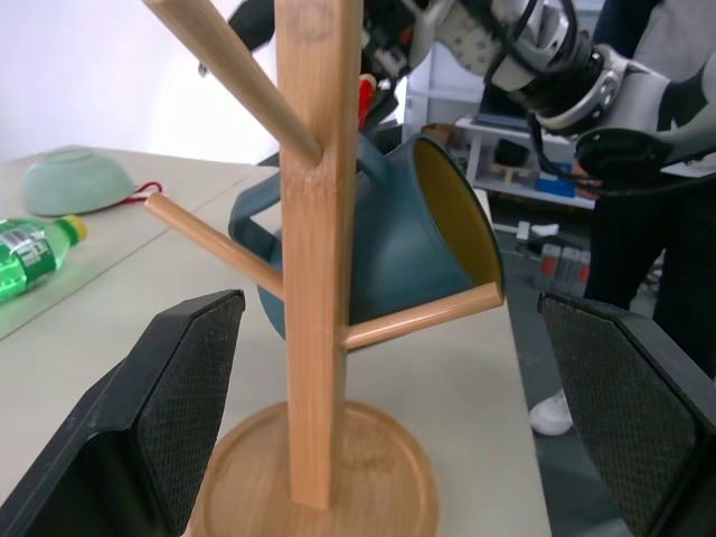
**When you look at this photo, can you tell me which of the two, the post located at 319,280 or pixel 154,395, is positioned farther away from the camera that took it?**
The post located at 319,280

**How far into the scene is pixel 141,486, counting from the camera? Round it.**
0.06 metres

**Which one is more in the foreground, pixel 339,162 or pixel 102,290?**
Pixel 339,162

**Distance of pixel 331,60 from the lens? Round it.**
0.12 metres

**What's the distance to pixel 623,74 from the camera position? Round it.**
0.33 metres

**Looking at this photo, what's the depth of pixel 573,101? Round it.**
0.34 metres

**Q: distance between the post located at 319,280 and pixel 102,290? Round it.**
0.33 metres

